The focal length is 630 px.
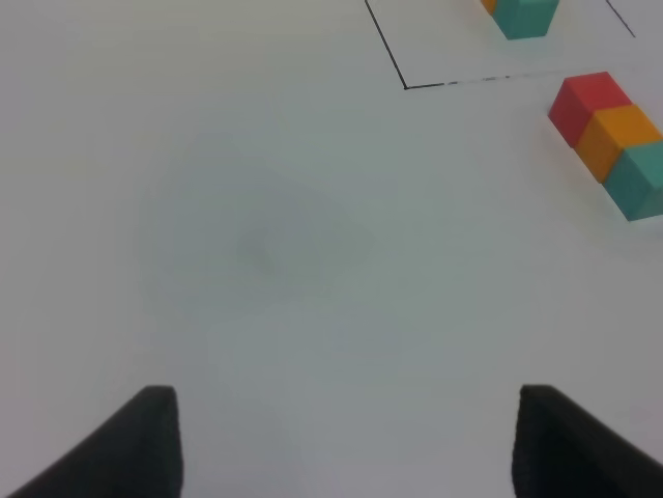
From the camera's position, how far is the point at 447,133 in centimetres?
50.1

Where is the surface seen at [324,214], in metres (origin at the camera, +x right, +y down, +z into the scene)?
(-0.009, -0.027, 0.444)

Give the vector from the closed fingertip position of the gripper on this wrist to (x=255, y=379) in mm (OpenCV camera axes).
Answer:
(-51, 43, 241)

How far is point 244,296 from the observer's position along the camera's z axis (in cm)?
39.9

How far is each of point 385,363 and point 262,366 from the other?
73 mm

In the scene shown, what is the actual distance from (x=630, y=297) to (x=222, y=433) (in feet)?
0.899

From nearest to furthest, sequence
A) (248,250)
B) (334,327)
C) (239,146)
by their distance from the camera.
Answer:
(334,327) → (248,250) → (239,146)

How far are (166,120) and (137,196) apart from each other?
0.261 feet

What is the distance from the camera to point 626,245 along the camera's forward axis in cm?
44.2

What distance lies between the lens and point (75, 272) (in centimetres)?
40.1

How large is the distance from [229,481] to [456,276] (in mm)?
192

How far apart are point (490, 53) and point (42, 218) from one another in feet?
1.291

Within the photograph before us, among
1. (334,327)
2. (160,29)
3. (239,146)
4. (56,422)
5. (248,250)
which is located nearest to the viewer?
(56,422)

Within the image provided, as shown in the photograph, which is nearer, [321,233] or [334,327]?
[334,327]

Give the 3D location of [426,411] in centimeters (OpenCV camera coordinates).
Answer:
(5.1, 9.0, 36.0)

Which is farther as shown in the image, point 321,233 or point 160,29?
point 160,29

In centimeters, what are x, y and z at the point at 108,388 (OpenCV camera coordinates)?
(-12.8, 7.6, 35.5)

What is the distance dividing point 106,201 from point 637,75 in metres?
0.455

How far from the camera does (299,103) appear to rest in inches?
20.17

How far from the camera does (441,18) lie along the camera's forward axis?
592mm

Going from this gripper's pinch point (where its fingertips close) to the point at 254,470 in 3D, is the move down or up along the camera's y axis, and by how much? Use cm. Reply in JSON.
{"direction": "down", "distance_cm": 8.4}

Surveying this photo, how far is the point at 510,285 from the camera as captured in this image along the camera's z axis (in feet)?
1.366

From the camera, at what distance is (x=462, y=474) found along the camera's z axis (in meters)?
0.340

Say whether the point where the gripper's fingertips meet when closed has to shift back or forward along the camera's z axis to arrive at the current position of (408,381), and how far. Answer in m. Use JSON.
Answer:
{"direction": "forward", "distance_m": 0.247}

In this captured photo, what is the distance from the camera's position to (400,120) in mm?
506

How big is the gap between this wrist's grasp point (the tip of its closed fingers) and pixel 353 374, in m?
0.251

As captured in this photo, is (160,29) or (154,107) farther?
(160,29)
